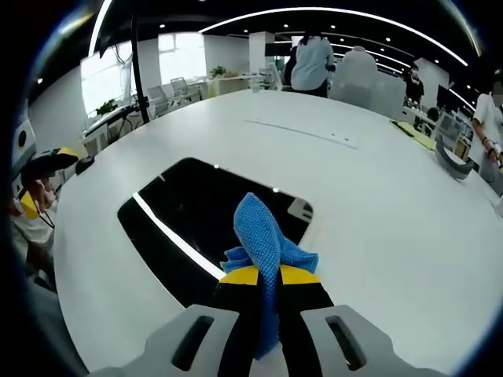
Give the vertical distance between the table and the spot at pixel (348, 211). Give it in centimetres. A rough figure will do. 0
